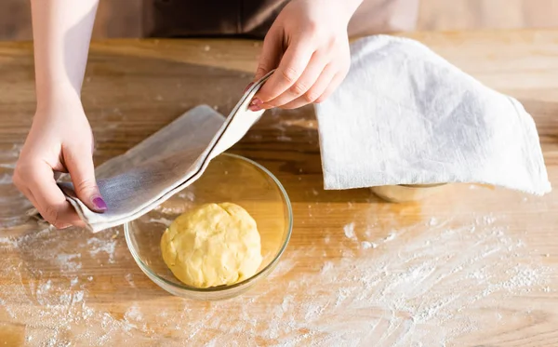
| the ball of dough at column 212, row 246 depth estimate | 106 centimeters |
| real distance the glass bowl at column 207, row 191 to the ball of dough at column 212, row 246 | 13 centimeters |
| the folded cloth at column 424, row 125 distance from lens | 114 centimeters |
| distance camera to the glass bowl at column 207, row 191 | 116 centimeters |
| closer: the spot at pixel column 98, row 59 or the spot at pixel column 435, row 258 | The spot at pixel column 435, row 258 |
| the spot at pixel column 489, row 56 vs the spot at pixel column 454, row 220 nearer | The spot at pixel column 454, row 220 |
